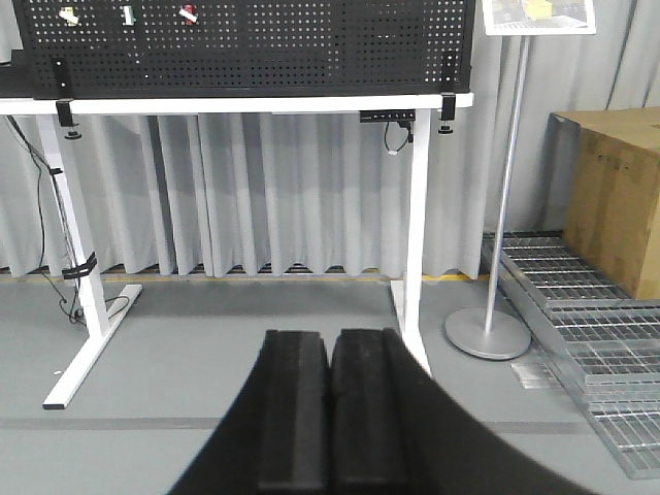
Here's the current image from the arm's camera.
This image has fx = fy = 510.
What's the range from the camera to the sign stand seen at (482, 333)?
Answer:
Depth: 173.2 cm.
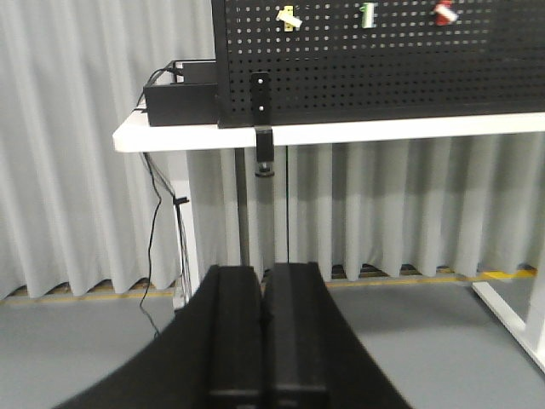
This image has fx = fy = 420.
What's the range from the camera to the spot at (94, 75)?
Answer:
Depth: 137.2 cm.
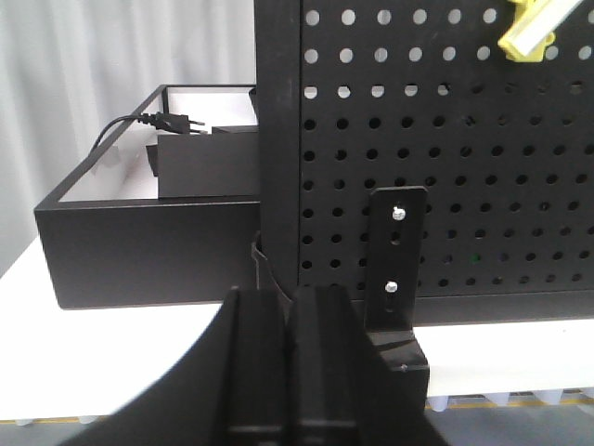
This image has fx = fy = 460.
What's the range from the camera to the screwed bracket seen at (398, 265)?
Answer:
Depth: 25.4 cm.
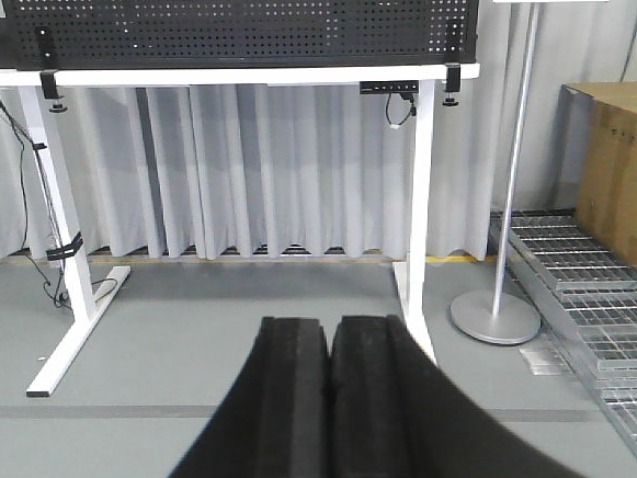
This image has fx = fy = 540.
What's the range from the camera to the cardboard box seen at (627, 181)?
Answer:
Depth: 163.5 cm.
